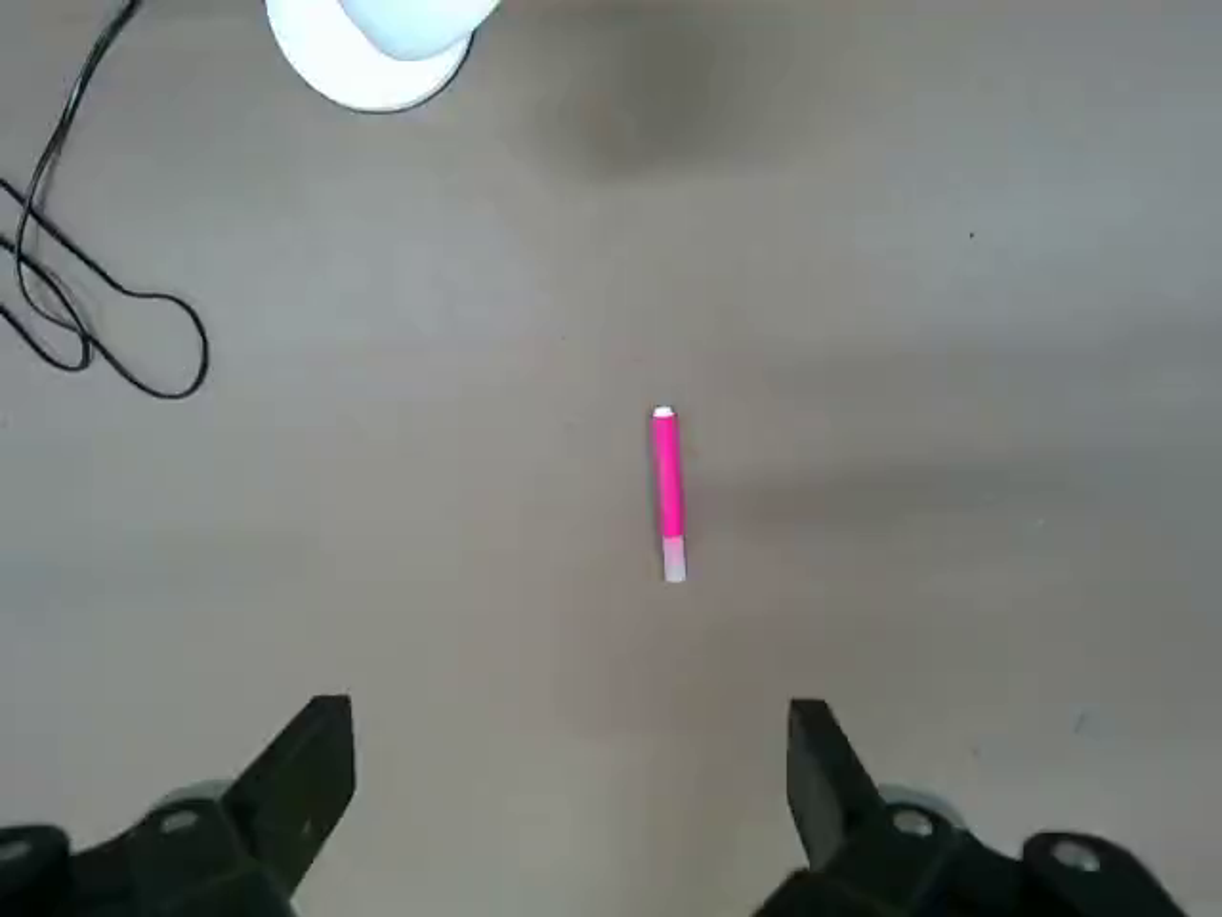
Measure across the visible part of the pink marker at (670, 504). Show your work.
Physical size ≈ 13.3 cm
Opposite edges: (664, 407), (675, 580)
Apparent size = √((675 - 664)² + (580 - 407)²) = 173 px
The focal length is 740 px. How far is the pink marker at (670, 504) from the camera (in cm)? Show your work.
Depth = focal length × physical size / apparent size = 740 × 13.3 / 173 = 56.9 cm
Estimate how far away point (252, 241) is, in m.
0.53
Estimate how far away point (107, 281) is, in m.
0.54
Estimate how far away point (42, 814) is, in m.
0.62
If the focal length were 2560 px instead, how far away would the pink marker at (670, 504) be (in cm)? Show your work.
Depth = focal length × physical size / apparent size = 2560 × 13.3 / 173 = 196.8 cm
